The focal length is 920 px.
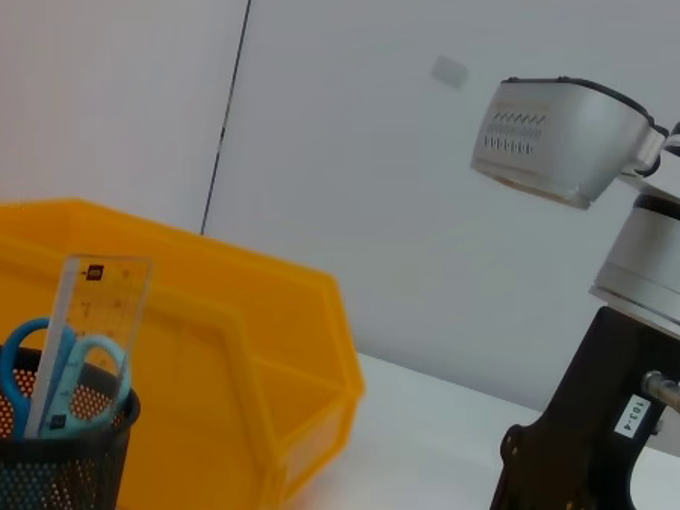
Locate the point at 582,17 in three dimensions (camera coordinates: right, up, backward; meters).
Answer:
(0.200, 0.197, -0.782)

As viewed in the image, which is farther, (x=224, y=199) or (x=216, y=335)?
(x=224, y=199)

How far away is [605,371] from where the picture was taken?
39.8 centimetres

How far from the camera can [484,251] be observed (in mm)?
827

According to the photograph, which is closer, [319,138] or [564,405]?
[564,405]

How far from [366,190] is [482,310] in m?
0.15

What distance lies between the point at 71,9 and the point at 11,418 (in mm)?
353

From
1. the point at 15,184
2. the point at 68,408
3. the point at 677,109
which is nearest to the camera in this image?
the point at 68,408

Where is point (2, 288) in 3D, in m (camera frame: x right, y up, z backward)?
(-0.164, -0.017, -0.445)

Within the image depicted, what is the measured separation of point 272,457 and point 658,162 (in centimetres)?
20.9

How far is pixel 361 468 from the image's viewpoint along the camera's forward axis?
57.7cm

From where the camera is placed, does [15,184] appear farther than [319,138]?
No

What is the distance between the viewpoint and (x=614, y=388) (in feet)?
1.29

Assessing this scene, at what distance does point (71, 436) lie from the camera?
29.2cm

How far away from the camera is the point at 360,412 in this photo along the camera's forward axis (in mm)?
679

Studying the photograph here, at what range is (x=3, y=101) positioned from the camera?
22.69 inches

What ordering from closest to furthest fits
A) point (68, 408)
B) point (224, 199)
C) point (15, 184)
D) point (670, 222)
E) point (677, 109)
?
point (68, 408), point (670, 222), point (15, 184), point (677, 109), point (224, 199)

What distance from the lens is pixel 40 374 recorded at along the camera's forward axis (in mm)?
280

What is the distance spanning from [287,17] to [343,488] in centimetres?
47.3

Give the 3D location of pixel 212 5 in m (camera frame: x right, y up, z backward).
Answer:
(-0.109, 0.213, -0.793)

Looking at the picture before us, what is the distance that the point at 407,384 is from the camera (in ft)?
2.56

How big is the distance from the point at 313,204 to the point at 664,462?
37.5 cm

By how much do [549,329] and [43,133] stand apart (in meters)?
0.46
